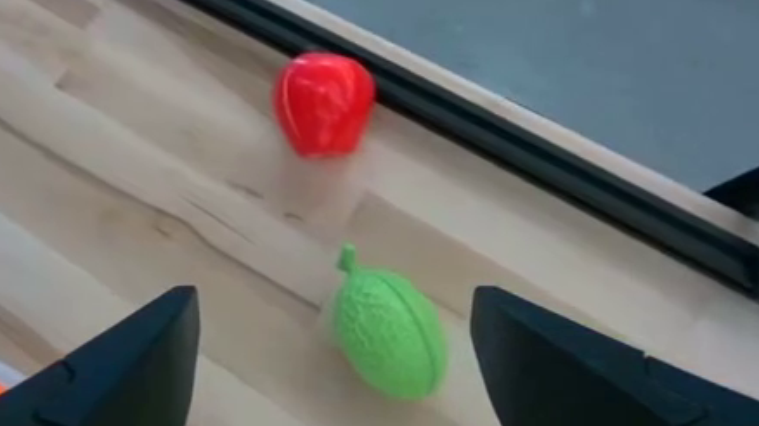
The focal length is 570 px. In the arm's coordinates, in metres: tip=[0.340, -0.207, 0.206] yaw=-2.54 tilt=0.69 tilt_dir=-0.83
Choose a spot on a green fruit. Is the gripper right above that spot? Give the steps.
Green fruit: pixel (389, 335)
Spot straight below the gripper: (361, 368)
Offset right in the image ≈ 0.014 m
Offset up in the image ≈ 0.016 m
Image right, in the arm's axes = (cos(yaw), sin(yaw)) = (cos(-2.54), sin(-2.54)) = (-0.824, -0.566)
Image up, in the arm's axes = (-sin(yaw), cos(yaw)) = (0.566, -0.824)
Move = offset right × image right + offset up × image up = 0.014 × (-0.824, -0.566) + 0.016 × (0.566, -0.824) = (-0.002, -0.021) m
Goal = tip + move = (0.340, -0.207) + (-0.002, -0.021) = (0.338, -0.228) m
Length of the move = √((-0.002)² + (-0.021)²) = 0.021 m
Lined up (within 0.02 m)? 0.021 ≥ 0.02, so no
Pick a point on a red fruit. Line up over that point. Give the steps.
Red fruit: pixel (321, 103)
Spot straight below the gripper: (361, 368)
Offset right in the image ≈ -0.017 m
Offset up in the image ≈ 0.141 m
Image right, in the arm's axes = (cos(yaw), sin(yaw)) = (cos(-2.54), sin(-2.54)) = (-0.824, -0.566)
Image up, in the arm's axes = (-sin(yaw), cos(yaw)) = (0.566, -0.824)
Move = offset right × image right + offset up × image up = -0.017 × (-0.824, -0.566) + 0.141 × (0.566, -0.824) = (0.094, -0.107) m
Goal = tip + move = (0.340, -0.207) + (0.094, -0.107) = (0.434, -0.314) m
Length of the move = √(0.094² + (-0.107)²) = 0.142 m
Lined up before moving (within 0.02 m)? 0.142 ≥ 0.02, so no
